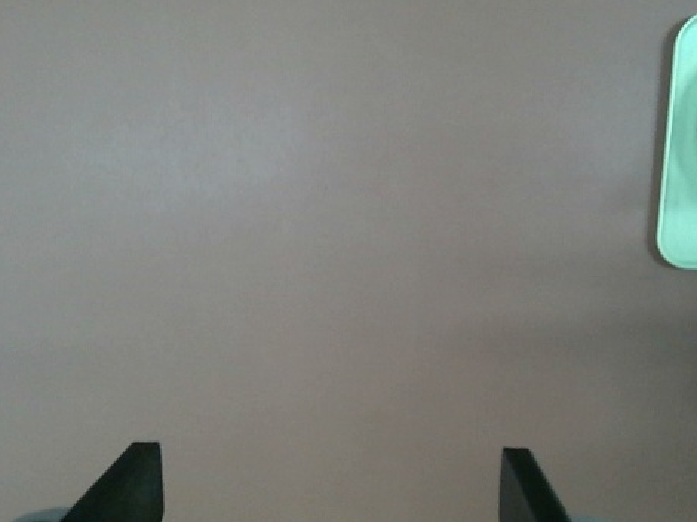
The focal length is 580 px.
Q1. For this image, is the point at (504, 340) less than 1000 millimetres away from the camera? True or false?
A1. true

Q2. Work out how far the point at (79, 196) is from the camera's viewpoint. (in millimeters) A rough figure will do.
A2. 656 millimetres

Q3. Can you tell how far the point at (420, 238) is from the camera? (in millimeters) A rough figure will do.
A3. 631 millimetres

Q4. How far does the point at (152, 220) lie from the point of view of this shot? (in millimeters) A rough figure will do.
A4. 652 millimetres

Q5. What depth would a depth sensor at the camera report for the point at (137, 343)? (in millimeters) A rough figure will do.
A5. 668 millimetres

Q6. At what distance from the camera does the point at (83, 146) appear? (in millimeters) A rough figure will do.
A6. 650 millimetres

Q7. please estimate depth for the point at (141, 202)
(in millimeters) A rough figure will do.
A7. 651 millimetres

